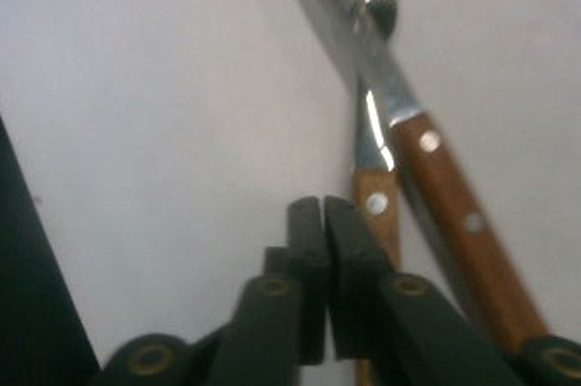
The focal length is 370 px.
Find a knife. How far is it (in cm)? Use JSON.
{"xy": [341, 21], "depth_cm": 13.1}
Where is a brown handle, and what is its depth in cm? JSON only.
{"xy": [501, 298], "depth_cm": 10.3}
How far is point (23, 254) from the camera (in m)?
0.145
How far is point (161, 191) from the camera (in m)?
0.132
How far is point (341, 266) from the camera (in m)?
0.073
